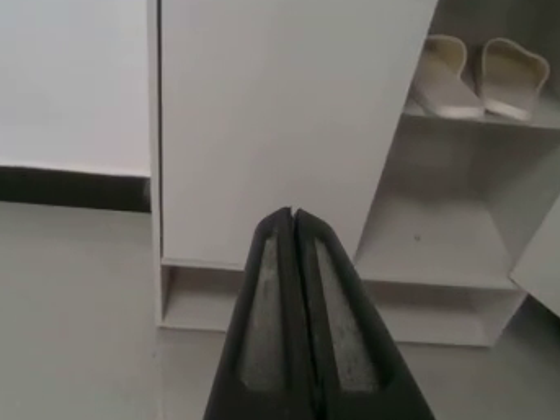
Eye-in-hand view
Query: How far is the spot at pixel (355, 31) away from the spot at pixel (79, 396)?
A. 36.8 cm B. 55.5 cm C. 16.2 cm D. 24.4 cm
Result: B
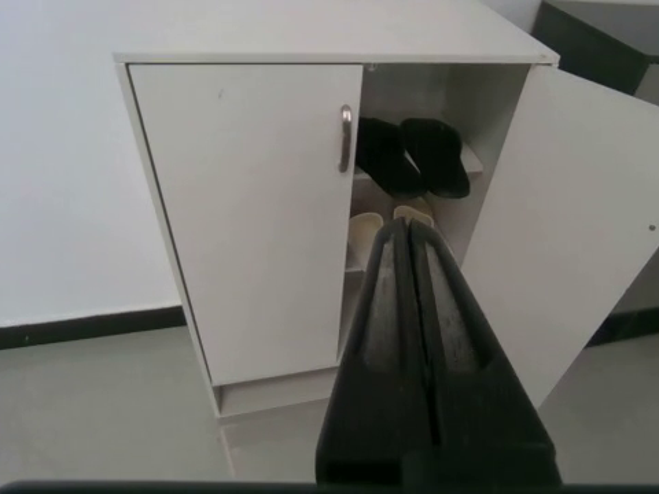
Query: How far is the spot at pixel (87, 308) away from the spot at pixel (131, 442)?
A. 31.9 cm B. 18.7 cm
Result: A
